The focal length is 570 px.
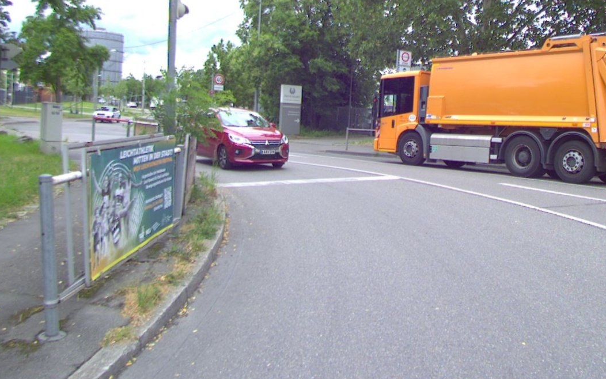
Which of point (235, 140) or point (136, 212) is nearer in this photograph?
point (136, 212)

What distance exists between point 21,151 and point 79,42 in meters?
50.5

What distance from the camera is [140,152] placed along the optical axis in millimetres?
4925

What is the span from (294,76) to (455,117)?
26059mm

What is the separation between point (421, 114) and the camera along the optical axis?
55.7 feet

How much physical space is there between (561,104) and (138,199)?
37.6ft

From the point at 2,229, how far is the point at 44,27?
56743 millimetres

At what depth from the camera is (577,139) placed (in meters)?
12.9

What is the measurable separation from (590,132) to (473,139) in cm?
322

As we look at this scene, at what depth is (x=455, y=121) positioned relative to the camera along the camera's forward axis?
15798 millimetres

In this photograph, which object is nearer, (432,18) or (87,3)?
(432,18)

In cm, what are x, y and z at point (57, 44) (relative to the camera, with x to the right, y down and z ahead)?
(-2356, -1348, 5550)

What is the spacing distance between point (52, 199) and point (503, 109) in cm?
1310

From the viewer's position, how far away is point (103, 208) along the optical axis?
425 centimetres

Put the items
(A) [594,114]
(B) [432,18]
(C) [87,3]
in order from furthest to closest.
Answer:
(C) [87,3] → (B) [432,18] → (A) [594,114]

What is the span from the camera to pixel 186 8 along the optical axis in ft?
26.6

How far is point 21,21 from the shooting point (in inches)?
2330

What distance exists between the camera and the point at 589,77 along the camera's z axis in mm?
12663

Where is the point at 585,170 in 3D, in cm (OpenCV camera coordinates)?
(654, -42, 1289)

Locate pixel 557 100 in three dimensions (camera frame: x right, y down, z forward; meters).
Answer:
(6.17, -2.05, 13.37)

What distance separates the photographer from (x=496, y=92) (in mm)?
14764

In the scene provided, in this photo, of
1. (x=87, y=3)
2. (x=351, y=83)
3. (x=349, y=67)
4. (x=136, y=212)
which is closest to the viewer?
(x=136, y=212)

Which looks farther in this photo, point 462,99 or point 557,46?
point 462,99
